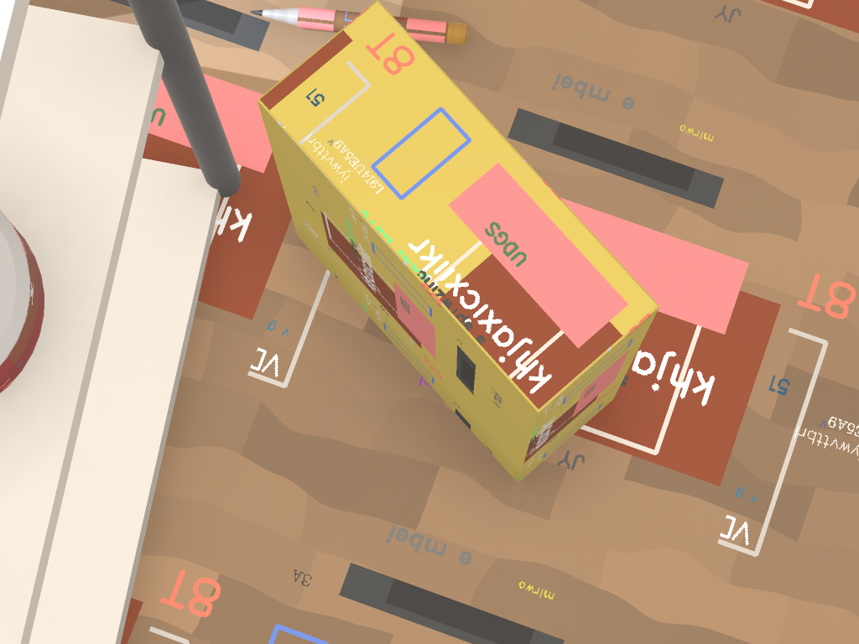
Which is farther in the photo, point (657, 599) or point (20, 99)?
point (657, 599)

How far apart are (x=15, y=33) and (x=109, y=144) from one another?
19.4 centimetres

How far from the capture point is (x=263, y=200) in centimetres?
98.1

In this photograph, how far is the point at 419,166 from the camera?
76.1cm

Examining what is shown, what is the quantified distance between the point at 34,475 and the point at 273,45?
0.326m

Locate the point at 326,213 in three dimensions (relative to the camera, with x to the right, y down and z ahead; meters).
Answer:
(-0.042, -0.044, 0.833)

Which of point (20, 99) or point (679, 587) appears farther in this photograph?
point (679, 587)

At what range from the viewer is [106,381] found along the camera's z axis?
0.950m

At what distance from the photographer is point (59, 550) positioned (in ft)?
3.067

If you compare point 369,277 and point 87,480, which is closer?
point 369,277

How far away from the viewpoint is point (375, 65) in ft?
2.522

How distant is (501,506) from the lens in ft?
3.122

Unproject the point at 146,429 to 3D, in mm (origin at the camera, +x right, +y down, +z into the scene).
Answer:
(-130, 50, 946)

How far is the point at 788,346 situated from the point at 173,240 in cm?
29.3

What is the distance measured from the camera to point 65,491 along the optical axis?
940 mm

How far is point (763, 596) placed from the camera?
3.092 ft

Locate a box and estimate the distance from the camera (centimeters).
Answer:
(452, 241), 75.5 centimeters

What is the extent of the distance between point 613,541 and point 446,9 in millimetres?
269
